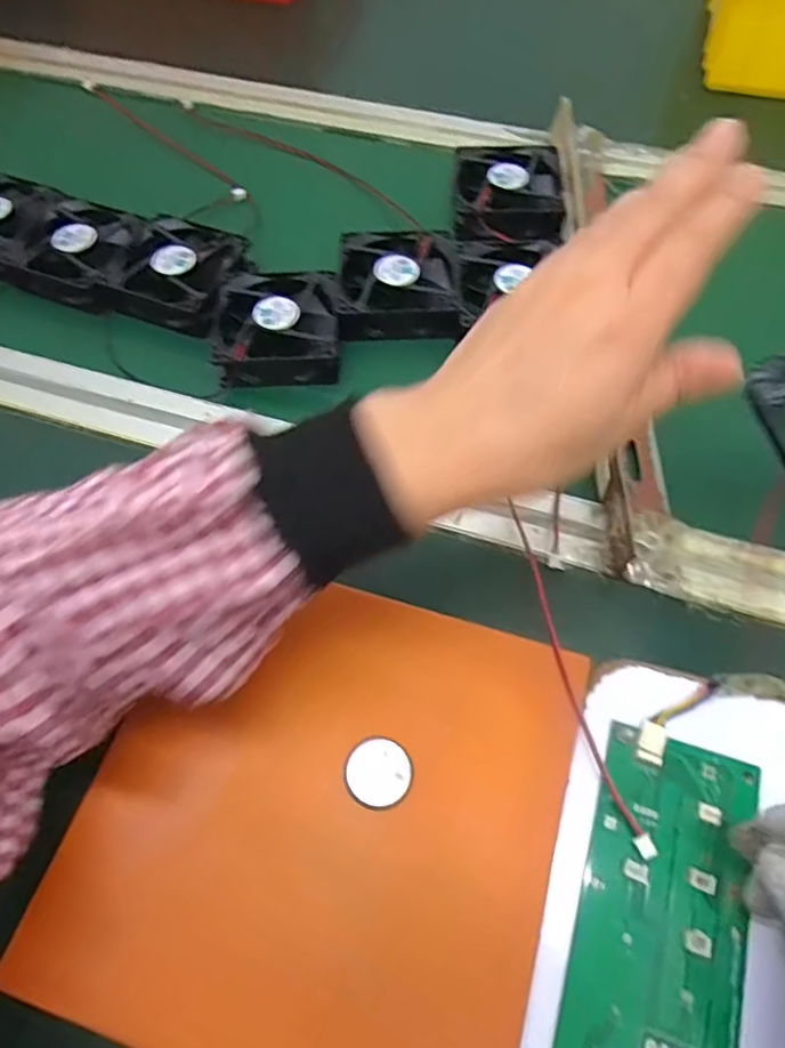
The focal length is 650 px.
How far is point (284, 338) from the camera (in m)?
0.418
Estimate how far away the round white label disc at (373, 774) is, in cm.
28.7
